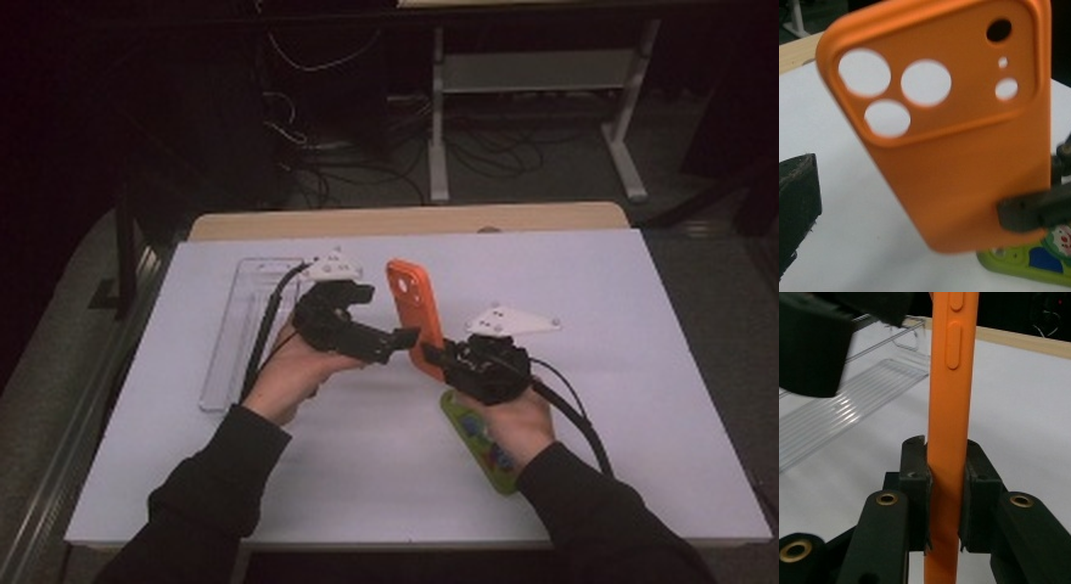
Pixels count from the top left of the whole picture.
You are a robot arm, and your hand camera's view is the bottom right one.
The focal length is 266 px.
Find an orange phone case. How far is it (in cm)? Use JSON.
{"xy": [952, 406], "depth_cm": 7.4}
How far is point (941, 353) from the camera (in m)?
0.070
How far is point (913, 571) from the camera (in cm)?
17.6
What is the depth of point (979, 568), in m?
0.170
